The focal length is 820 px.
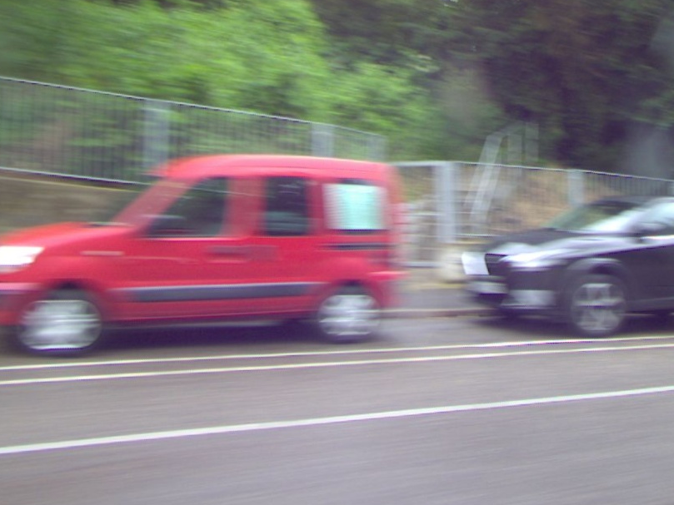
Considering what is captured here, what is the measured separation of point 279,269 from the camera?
7.79 m

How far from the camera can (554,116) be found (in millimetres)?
16582

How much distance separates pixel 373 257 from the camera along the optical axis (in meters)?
8.15

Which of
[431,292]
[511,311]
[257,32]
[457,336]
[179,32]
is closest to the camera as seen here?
[457,336]

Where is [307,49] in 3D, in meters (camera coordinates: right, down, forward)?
(-0.51, -3.36, 13.99)

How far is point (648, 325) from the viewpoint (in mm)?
9226

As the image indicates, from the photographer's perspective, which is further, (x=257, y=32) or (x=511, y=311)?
(x=257, y=32)

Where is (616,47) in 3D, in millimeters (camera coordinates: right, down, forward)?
(5393, -3794, 15282)

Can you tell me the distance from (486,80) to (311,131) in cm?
664

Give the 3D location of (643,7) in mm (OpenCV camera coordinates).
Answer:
(5473, -4192, 14024)

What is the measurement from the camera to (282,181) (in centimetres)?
915

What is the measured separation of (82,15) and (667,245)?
432 inches

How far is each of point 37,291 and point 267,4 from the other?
35.4 feet

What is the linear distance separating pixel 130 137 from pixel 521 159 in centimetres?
836

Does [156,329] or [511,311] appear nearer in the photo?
[156,329]

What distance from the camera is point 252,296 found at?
25.4 feet

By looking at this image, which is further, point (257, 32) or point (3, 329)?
point (257, 32)

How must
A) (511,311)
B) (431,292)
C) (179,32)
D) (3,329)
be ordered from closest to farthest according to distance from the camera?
(3,329) < (511,311) < (431,292) < (179,32)

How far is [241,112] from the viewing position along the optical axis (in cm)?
1183

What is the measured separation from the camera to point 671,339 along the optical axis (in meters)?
8.28

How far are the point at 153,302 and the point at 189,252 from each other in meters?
0.51

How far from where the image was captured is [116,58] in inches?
476

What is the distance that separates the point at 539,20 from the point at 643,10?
1.93m
